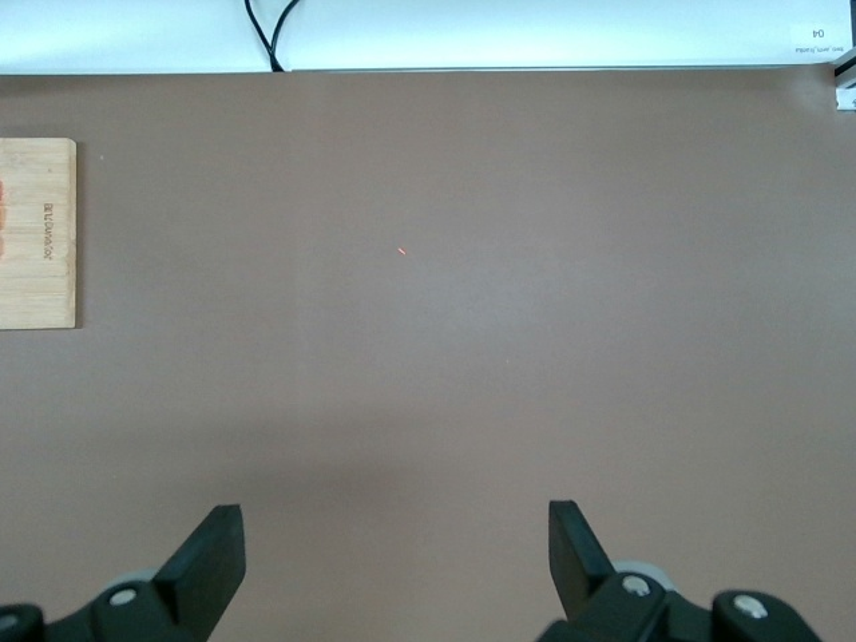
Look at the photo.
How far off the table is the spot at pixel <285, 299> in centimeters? 0.0 centimeters.
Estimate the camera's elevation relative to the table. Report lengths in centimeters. 66.7 centimeters.
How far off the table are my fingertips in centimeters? 50.1 centimeters.
